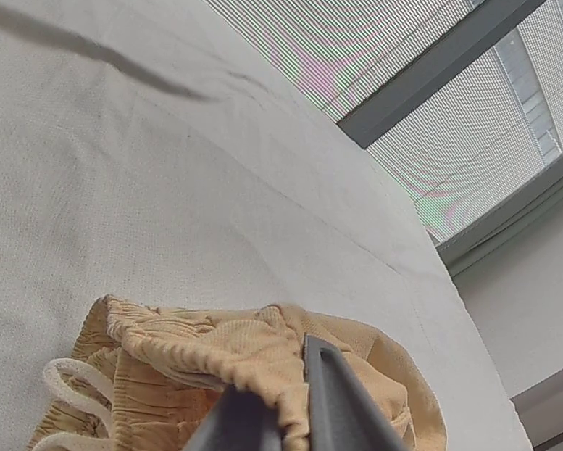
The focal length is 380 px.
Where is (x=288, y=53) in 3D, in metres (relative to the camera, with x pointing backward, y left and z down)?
(-1.227, -0.022, -0.601)

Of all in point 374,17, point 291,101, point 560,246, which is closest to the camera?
point 291,101

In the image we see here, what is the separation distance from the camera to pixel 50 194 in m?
0.261

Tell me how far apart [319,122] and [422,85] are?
49.3 cm

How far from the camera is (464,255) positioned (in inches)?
77.16

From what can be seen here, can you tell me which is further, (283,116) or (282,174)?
(283,116)

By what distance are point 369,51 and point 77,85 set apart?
120.7 cm

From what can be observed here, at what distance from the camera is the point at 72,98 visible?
1.068 feet

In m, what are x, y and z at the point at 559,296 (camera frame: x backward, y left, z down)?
(-1.655, -1.387, 0.418)

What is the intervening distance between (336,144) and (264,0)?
52.7 centimetres

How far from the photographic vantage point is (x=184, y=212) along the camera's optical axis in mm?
381

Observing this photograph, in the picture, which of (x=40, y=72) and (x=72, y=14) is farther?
(x=72, y=14)

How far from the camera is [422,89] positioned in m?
1.316

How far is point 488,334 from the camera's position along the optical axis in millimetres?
1841

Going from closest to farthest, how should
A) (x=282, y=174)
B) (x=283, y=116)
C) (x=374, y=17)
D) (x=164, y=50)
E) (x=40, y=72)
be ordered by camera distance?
(x=40, y=72) → (x=164, y=50) → (x=282, y=174) → (x=283, y=116) → (x=374, y=17)

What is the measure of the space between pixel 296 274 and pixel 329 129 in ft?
2.625

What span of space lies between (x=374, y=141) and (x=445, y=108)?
0.338 meters

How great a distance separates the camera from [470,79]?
1341mm

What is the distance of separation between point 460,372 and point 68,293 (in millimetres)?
795

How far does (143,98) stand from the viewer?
42.7 centimetres

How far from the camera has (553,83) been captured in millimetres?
1418

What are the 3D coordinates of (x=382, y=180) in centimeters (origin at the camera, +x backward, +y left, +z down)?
(-139.2, -38.4, -16.5)

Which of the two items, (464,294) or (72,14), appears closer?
(72,14)
